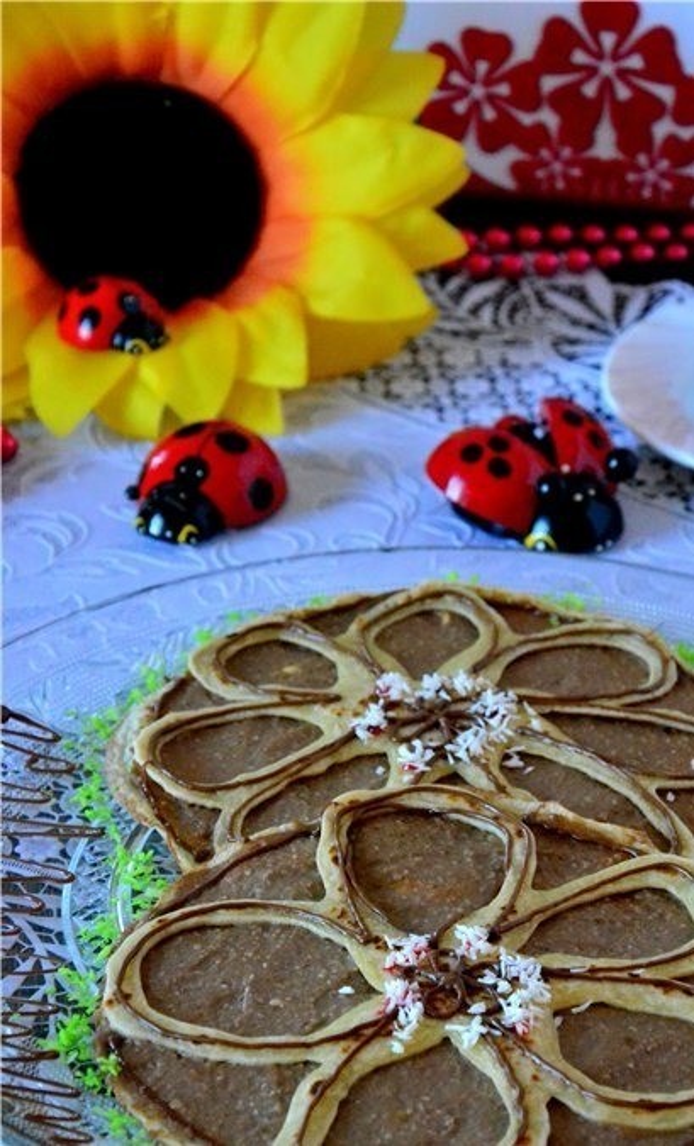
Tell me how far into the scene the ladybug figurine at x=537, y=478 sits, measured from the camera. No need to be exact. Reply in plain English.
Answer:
I'd say 55 cm.
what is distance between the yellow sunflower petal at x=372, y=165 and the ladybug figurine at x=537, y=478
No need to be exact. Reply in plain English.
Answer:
About 9 cm apart.
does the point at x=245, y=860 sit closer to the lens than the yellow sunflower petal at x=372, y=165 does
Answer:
yes
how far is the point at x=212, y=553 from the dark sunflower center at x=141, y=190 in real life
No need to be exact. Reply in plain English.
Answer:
Around 10 cm.
